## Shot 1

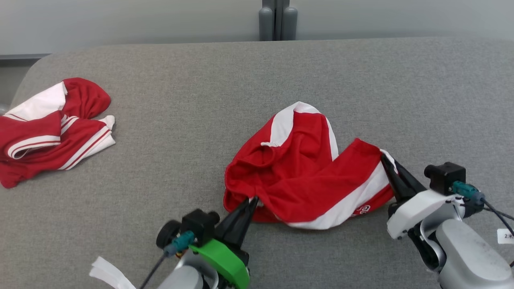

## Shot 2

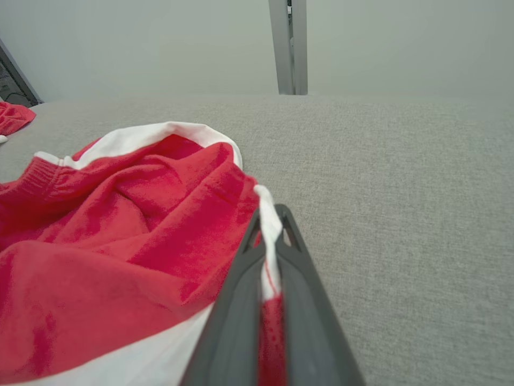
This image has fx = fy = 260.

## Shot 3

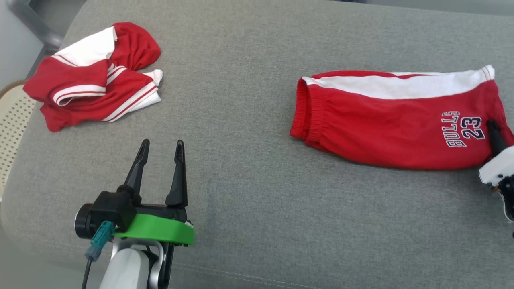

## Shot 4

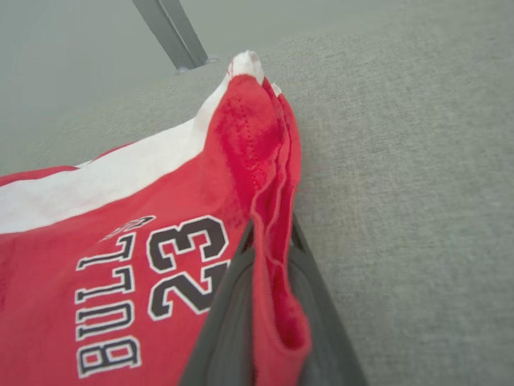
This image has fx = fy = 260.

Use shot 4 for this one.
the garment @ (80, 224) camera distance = 5.7 inches
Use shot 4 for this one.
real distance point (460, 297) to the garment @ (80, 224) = 6.8 inches
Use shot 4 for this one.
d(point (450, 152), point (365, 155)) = 1.4 inches
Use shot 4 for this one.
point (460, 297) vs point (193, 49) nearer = Point (460, 297)
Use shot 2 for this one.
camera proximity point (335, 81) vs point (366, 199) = Point (366, 199)
